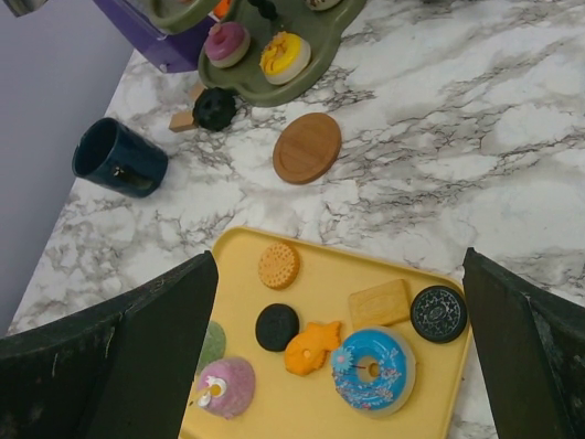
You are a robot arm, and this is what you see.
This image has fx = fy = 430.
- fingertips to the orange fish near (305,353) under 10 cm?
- No
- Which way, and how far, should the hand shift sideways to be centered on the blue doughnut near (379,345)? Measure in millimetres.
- Right 25 mm
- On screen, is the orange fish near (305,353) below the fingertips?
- Yes
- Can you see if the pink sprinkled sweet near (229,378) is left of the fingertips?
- Yes
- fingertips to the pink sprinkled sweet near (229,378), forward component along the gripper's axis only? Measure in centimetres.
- Roughly 5.6 cm
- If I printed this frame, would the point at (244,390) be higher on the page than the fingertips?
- No
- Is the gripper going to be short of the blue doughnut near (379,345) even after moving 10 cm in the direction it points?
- No
